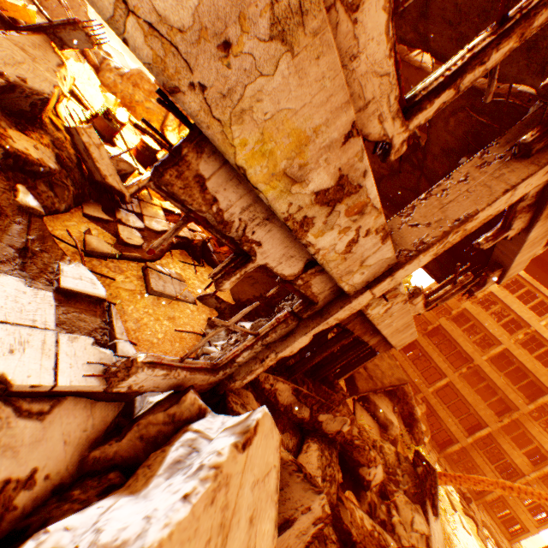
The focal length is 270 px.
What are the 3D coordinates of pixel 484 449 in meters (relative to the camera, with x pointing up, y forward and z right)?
(-18.20, 28.48, 21.85)

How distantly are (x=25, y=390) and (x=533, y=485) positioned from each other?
45.6 meters

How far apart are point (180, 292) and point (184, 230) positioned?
6.51ft

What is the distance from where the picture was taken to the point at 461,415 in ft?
86.7

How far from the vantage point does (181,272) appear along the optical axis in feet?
19.2

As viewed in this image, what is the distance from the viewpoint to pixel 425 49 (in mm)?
4324

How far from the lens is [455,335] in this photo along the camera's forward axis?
28.8 meters

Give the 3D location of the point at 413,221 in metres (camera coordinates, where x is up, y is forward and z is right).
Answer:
(0.63, 3.28, 1.67)

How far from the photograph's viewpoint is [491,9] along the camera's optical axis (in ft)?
10.3

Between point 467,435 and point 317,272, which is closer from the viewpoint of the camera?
point 317,272

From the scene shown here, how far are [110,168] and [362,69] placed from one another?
523 centimetres

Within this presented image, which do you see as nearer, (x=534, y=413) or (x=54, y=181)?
(x=54, y=181)

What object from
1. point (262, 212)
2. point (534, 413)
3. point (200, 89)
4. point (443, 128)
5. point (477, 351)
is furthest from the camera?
point (534, 413)

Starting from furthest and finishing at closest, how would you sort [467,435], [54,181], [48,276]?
[467,435]
[54,181]
[48,276]

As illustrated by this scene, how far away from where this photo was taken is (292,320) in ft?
11.2

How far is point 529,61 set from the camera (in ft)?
10.4

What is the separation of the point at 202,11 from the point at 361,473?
7.00m

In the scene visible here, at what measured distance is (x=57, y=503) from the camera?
7.19ft

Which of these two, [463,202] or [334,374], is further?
[334,374]

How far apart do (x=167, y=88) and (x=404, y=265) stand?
2924mm

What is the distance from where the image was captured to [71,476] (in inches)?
95.6

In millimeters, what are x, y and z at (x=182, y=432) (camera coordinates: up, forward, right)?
(-1571, 2711, -902)

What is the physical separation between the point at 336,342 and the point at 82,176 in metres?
5.67
